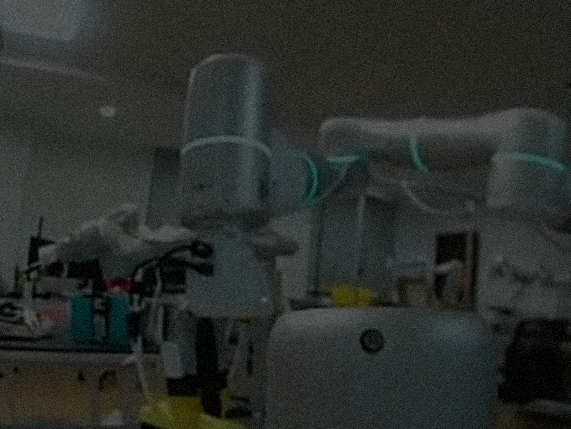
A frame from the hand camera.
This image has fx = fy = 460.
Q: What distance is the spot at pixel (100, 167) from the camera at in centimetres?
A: approximately 461 cm
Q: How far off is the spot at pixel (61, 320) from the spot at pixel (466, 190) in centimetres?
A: approximately 437 cm
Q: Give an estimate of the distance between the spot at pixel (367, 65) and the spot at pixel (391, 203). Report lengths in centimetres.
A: approximately 242 cm
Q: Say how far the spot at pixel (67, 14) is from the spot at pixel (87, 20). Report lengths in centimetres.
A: approximately 21 cm
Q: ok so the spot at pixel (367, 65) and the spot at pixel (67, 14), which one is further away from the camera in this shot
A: the spot at pixel (367, 65)
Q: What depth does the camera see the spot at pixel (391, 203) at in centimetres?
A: approximately 535 cm
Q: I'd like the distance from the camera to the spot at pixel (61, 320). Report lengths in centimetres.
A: approximately 157 cm
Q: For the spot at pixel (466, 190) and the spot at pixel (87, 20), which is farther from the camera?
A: the spot at pixel (466, 190)
